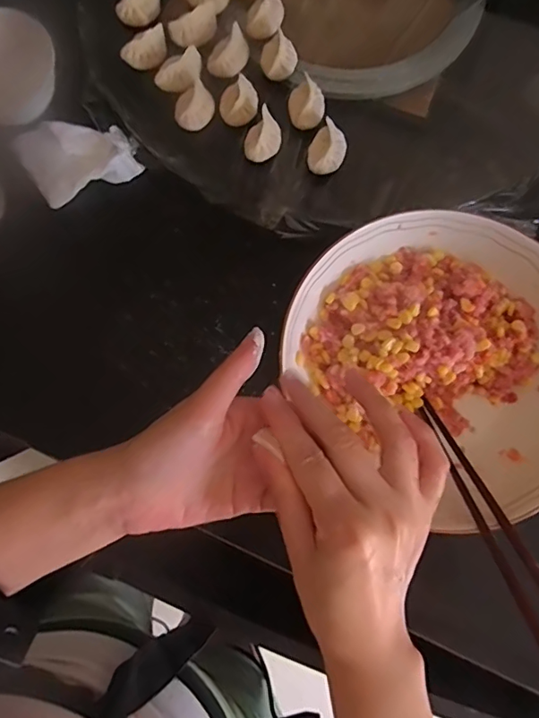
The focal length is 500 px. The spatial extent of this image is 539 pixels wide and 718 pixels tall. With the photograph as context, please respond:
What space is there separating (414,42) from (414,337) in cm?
34.2

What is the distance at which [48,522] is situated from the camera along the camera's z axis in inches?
10.19

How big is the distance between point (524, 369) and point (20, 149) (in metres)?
0.53

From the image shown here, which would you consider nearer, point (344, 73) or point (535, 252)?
point (535, 252)

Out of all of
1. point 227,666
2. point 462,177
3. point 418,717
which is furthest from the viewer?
point 227,666

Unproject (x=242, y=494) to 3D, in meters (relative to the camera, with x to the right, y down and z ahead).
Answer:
(-0.016, 0.078, 0.289)

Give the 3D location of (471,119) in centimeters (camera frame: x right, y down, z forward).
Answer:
(21.3, -25.2, 52.8)

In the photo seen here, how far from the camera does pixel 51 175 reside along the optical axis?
0.53 m

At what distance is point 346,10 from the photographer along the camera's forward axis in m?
0.56

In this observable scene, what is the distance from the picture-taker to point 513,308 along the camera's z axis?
44.9 centimetres

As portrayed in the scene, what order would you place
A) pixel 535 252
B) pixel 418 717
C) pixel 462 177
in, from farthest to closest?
pixel 462 177
pixel 535 252
pixel 418 717

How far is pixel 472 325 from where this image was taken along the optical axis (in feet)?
1.42

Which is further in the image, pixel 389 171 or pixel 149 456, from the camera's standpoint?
pixel 389 171

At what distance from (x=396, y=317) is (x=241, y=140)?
24.8 centimetres

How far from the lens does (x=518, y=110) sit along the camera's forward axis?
526 millimetres

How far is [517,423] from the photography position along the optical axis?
1.473ft

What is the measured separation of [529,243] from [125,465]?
1.220 feet

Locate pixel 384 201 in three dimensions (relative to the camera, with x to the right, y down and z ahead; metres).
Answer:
(0.113, -0.154, 0.493)

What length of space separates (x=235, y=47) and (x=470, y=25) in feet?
0.88

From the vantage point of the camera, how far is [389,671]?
24.3 centimetres

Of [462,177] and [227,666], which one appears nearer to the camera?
[462,177]

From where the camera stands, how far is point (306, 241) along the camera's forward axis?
0.50 m

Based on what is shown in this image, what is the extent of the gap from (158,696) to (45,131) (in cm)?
51.6
